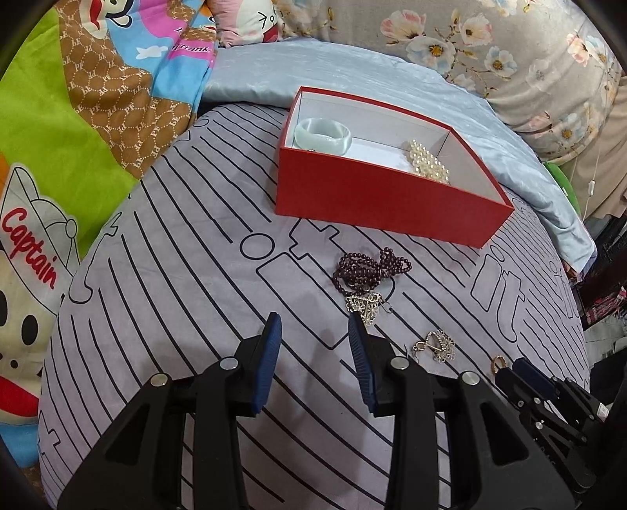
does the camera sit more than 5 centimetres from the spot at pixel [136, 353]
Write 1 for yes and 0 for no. 1
